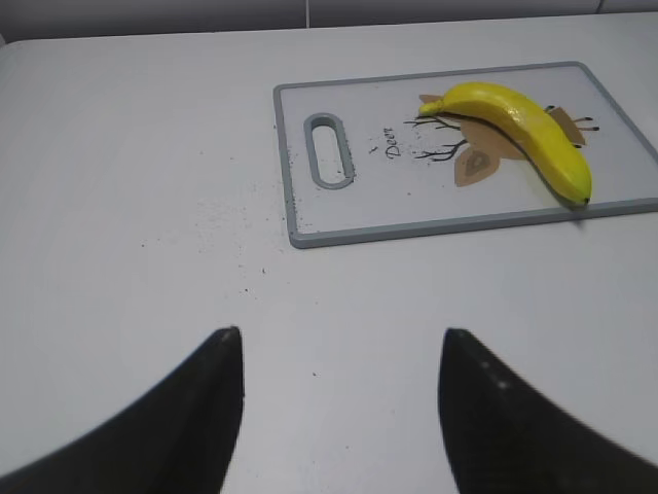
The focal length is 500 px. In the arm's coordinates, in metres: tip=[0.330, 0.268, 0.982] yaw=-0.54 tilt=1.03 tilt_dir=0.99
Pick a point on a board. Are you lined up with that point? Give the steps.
Board: pixel (412, 177)
Spot straight below the gripper: below the image
Error right in the image ≈ 0.086 m
Error up in the image ≈ 0.283 m
Image right, in the arm's axes = (cos(yaw), sin(yaw)) = (cos(-0.54), sin(-0.54)) = (0.858, -0.514)
Image up, in the arm's axes = (-sin(yaw), cos(yaw)) = (0.514, 0.858)
Move = error right * image right + error up * image up = 0.086 * (0.858, -0.514) + 0.283 * (0.514, 0.858) = (0.219, 0.199) m
Goal = tip + move = (0.330, 0.268) + (0.219, 0.199) = (0.549, 0.467) m
Length of the move = sqrt(0.219^2 + 0.199^2) = 0.296 m
Lined up (within 0.02 m)? 0.296 >= 0.02, so no
